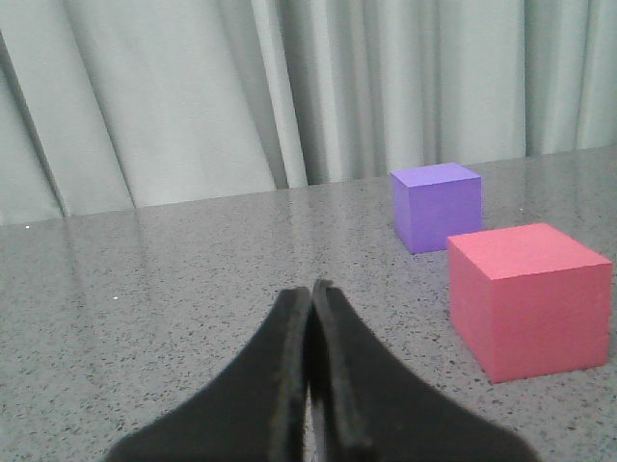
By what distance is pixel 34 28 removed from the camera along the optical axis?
22.45 inches

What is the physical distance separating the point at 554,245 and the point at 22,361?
33.6 centimetres

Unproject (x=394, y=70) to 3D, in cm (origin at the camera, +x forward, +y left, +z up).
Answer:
(62.7, -11.3, 18.4)

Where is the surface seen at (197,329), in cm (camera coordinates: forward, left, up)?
(32.7, 7.7, -8.3)

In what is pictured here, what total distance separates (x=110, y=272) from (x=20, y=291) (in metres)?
0.076

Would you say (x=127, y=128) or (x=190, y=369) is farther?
(x=127, y=128)

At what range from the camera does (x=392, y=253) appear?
0.405 m

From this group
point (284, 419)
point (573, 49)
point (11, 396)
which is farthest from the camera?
point (573, 49)

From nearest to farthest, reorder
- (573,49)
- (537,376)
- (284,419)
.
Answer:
(284,419), (537,376), (573,49)

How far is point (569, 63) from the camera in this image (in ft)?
2.025

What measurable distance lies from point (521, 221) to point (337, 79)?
1.013 feet

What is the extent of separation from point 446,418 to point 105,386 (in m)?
0.269

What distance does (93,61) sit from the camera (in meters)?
0.609

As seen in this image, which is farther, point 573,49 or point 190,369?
point 573,49

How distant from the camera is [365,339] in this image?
0.086m

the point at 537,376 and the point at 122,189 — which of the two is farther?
the point at 122,189

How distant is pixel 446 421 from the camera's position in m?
0.060

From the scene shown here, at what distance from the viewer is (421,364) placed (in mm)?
263

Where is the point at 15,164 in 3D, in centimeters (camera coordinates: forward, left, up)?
(62.0, 38.2, 5.9)

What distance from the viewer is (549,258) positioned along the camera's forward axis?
23.6cm

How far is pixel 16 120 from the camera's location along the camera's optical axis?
1.999 feet

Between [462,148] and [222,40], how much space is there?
355mm

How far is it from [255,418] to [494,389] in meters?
0.212
